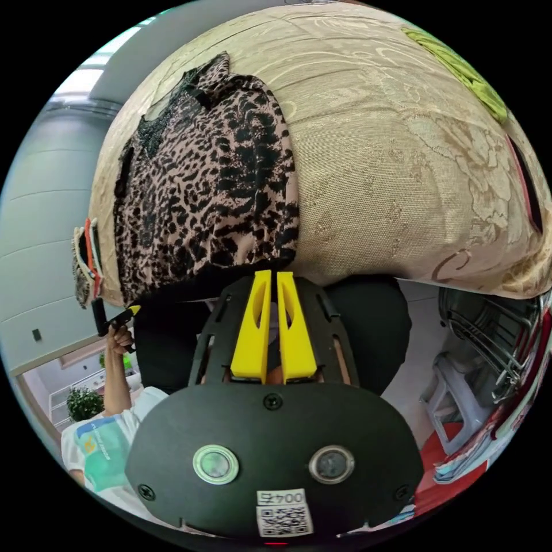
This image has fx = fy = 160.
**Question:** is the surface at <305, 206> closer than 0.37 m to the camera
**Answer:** yep

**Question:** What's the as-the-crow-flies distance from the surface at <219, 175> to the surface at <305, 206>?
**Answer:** 0.153 m

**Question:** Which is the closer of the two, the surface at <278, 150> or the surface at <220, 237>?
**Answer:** the surface at <278, 150>

